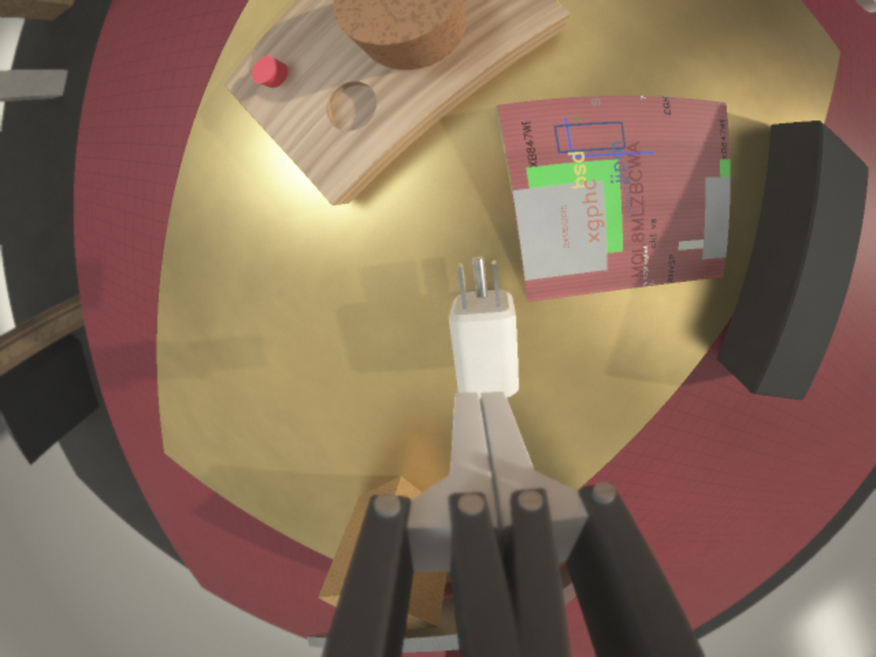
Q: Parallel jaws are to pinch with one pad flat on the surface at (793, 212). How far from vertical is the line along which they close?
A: 90 degrees
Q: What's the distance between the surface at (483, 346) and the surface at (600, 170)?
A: 8.5 centimetres
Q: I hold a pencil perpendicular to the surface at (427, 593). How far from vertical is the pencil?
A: 90 degrees
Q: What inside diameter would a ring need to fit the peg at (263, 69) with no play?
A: 1.2 centimetres
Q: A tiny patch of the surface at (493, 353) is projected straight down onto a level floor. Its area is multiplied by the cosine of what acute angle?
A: 0 degrees
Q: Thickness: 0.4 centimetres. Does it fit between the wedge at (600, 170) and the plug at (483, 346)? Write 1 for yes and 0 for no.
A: 1
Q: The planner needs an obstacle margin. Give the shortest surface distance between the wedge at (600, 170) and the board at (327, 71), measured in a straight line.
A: 1.3 centimetres
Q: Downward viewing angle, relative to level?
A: 66 degrees
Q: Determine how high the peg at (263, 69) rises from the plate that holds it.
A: 1.0 centimetres
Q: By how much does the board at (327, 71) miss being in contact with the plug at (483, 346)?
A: 5.1 centimetres
